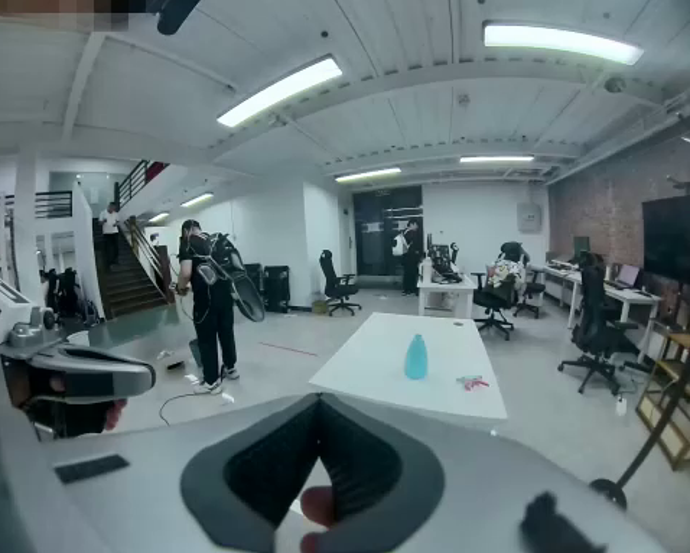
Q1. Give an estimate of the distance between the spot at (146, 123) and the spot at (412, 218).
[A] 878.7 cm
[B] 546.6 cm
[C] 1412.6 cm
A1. [B] 546.6 cm

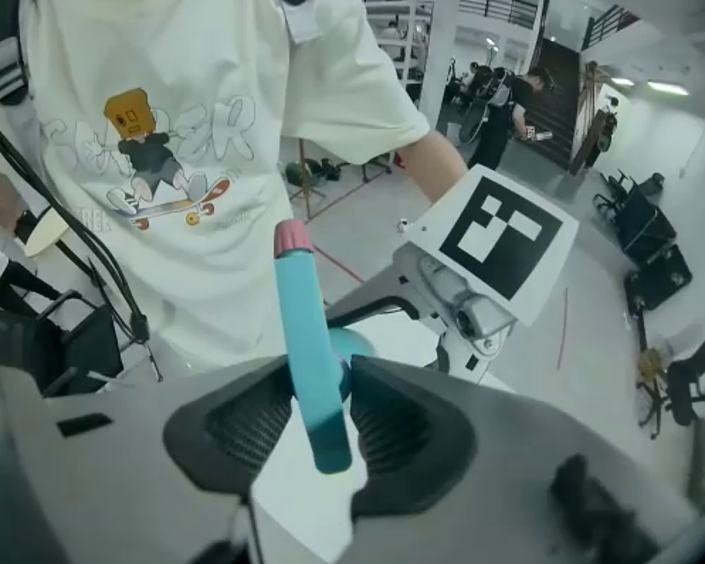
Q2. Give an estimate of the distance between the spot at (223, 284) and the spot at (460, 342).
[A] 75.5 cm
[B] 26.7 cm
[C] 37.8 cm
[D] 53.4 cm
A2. [B] 26.7 cm

